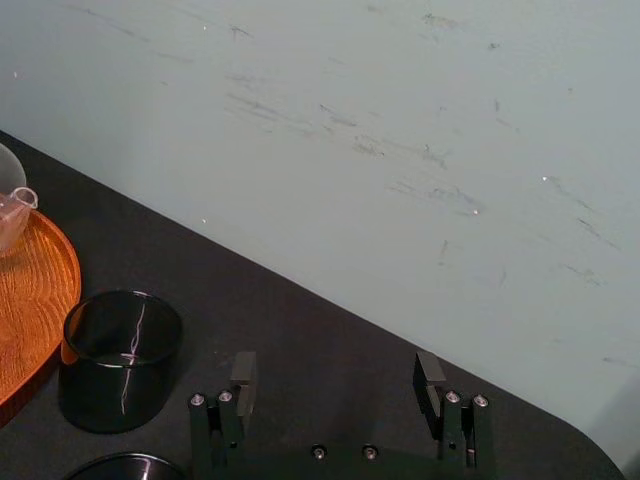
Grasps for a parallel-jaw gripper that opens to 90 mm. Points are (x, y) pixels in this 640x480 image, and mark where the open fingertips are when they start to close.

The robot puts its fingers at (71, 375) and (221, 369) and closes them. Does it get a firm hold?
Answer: No

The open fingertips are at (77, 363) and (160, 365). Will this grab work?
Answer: No

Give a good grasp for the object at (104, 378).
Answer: [[37, 357], [192, 363]]

